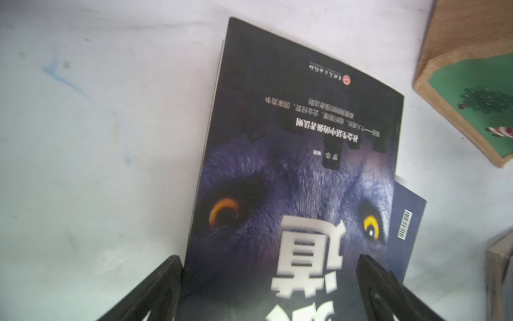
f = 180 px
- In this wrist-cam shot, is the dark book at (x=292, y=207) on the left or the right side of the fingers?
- right
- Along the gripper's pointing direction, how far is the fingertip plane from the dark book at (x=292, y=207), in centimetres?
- roughly 1.9cm
